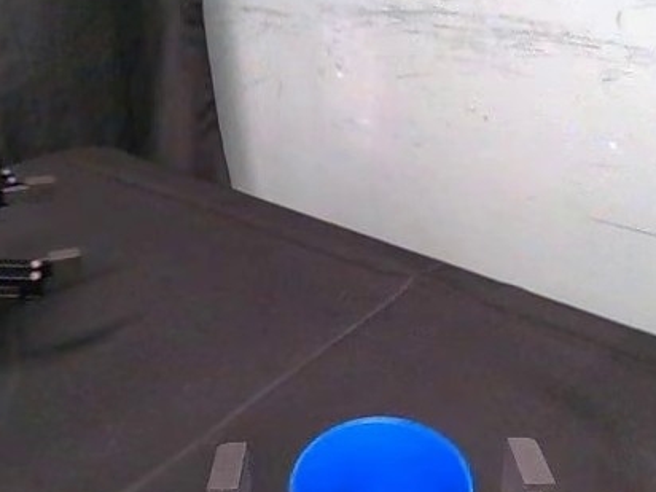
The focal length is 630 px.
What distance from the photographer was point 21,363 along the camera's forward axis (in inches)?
17.28

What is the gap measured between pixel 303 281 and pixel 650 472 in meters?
0.290

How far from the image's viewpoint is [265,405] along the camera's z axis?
1.282 ft

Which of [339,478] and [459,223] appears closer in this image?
[339,478]

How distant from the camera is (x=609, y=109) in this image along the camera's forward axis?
65.2 cm

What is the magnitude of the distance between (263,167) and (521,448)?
0.960 meters

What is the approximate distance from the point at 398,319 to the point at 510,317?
82mm

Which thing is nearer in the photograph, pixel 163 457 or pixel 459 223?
pixel 163 457

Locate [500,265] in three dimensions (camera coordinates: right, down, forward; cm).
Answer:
(22.7, 2.5, 81.9)

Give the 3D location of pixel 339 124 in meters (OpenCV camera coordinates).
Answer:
(0.018, -0.177, 0.931)

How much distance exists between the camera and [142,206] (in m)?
0.681

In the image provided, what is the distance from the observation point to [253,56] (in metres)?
1.012

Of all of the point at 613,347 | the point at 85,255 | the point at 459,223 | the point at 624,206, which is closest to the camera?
the point at 613,347

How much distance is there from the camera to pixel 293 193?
3.487 ft

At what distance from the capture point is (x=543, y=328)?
1.465ft

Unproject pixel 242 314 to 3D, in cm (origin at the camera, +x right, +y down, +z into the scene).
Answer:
(-6.5, 5.3, 48.2)

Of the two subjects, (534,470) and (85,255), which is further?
(85,255)

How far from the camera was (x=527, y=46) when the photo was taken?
2.269 ft

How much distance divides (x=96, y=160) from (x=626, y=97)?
633 millimetres

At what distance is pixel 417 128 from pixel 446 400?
0.516 meters

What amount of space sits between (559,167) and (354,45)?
32.8cm

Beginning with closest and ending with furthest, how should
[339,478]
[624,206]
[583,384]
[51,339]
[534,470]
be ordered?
1. [534,470]
2. [339,478]
3. [583,384]
4. [51,339]
5. [624,206]

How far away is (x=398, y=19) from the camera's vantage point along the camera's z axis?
31.33 inches
